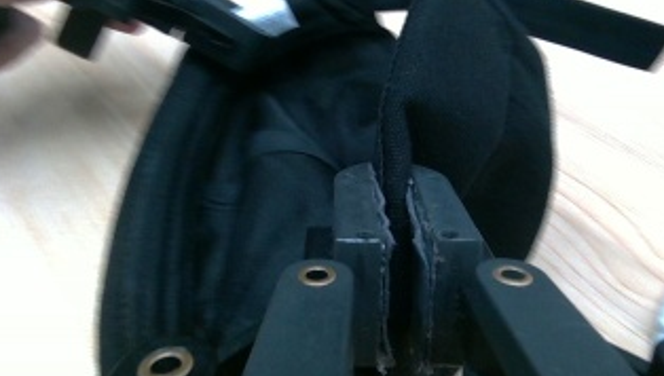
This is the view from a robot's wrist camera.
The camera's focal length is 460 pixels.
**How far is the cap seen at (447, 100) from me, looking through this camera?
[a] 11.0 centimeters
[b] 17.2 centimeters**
[a]

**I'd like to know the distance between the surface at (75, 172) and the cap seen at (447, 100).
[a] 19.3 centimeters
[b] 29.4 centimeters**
[a]

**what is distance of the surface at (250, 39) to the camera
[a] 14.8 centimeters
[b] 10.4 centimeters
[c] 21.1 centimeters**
[c]

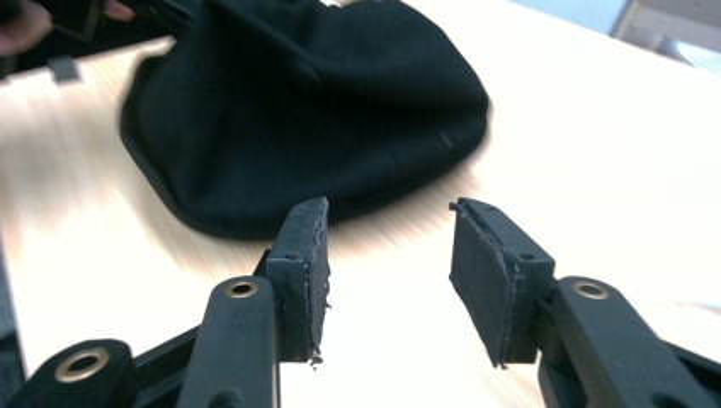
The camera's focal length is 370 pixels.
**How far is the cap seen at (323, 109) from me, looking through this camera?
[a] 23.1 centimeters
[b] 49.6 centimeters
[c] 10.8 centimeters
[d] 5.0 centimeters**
[a]

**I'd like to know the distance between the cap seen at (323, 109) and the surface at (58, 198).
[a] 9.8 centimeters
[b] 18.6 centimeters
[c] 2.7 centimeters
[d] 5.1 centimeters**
[b]

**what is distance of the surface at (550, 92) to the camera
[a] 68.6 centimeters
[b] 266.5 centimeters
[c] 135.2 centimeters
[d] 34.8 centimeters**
[d]

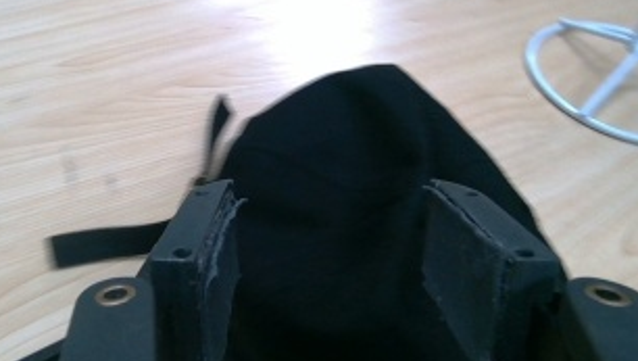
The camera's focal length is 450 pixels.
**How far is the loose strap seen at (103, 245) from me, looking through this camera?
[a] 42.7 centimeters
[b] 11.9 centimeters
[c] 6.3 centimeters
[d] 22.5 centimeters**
[d]

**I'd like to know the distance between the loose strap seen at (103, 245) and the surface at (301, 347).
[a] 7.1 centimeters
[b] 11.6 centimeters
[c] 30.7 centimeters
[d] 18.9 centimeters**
[b]

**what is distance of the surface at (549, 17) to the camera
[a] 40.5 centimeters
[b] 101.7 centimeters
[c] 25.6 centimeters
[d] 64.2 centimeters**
[a]

